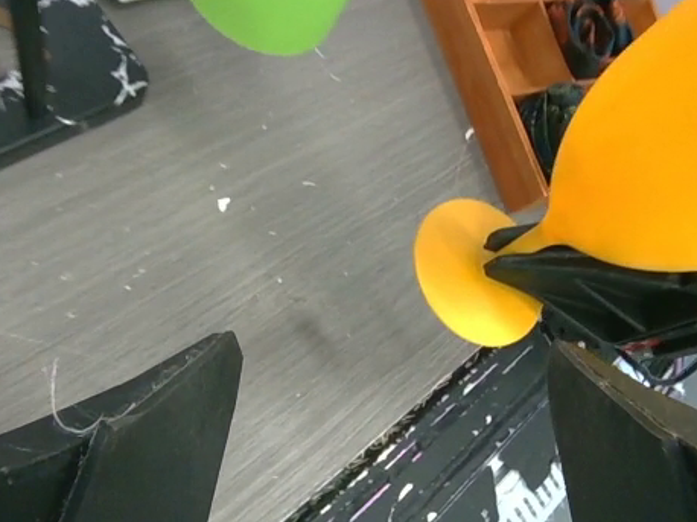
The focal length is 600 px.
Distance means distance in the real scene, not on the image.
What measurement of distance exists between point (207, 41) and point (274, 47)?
0.16 metres

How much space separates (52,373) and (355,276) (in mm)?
200

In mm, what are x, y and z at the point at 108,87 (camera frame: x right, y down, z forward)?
(-145, -106, 380)

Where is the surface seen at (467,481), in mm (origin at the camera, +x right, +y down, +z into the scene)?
(87, 161, 424)

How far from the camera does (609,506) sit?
3.91 inches

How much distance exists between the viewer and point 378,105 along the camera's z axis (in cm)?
48.4

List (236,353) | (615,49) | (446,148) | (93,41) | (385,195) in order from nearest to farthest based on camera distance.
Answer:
(236,353), (93,41), (385,195), (446,148), (615,49)

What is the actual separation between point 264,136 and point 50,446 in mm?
373

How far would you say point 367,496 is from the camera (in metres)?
0.39

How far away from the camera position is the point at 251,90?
44.2 cm

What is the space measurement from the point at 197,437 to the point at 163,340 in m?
0.26

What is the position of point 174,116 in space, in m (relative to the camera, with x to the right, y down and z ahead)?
(-0.115, -0.096, 0.412)

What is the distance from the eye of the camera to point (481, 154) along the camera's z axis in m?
0.51

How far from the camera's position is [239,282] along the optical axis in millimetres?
399

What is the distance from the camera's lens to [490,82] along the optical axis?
485 millimetres

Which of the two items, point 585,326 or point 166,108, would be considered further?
point 166,108

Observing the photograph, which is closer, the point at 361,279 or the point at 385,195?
the point at 361,279

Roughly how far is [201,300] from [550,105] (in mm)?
312

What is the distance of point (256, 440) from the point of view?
376 mm

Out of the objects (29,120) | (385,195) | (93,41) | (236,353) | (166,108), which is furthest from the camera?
(385,195)

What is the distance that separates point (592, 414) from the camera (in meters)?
0.11

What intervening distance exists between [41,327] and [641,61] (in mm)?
328

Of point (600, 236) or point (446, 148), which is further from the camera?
point (446, 148)
